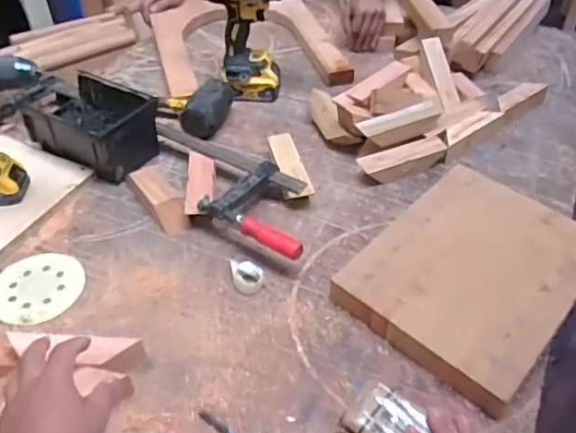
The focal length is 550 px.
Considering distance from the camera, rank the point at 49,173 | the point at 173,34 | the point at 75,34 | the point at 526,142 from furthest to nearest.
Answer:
the point at 75,34
the point at 173,34
the point at 526,142
the point at 49,173

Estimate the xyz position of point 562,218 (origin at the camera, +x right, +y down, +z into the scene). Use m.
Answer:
(0.406, 0.003, 0.797)

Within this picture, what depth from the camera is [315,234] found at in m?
0.836

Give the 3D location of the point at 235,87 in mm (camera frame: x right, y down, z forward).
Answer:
(-102, -252, 1079)

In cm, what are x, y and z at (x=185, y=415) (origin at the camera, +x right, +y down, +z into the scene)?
(-11.6, 22.6, 63.0)

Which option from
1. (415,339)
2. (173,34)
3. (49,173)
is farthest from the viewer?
(173,34)

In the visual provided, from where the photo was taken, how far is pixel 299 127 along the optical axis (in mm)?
1049

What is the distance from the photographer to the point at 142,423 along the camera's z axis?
0.620 m

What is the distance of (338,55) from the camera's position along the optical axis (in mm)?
1182

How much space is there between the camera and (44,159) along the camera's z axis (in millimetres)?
928

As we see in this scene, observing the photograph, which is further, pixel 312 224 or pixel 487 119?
pixel 487 119

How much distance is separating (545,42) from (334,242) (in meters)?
0.831

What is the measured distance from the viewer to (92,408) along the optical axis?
48.4 cm

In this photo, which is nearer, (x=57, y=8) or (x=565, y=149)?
(x=565, y=149)

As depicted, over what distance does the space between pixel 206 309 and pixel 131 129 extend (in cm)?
33.2

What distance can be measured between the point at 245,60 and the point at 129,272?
19.19 inches

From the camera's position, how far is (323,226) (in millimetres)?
849

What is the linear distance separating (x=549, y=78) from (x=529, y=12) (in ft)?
0.642

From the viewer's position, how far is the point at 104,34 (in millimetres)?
1960

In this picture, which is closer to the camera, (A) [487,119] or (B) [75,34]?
(A) [487,119]

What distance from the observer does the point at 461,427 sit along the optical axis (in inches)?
23.03

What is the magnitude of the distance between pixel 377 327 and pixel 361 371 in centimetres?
6.3

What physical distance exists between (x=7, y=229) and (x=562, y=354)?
5.185 ft
